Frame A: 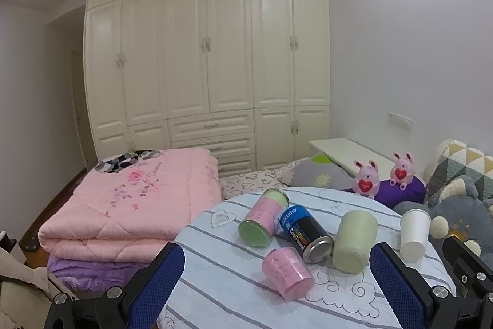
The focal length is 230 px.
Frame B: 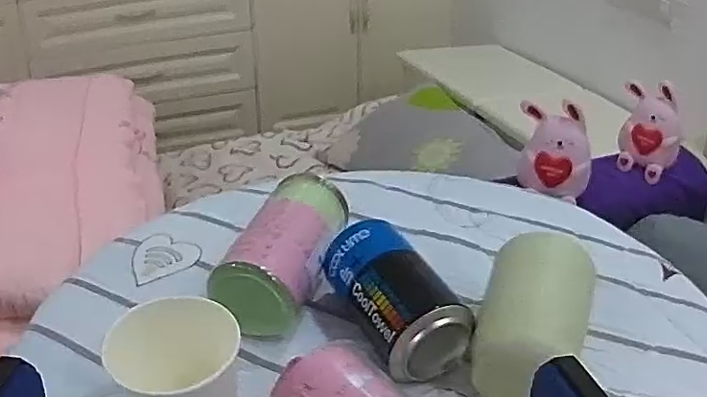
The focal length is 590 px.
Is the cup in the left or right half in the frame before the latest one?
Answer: Right.
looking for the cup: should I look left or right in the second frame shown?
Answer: Left.
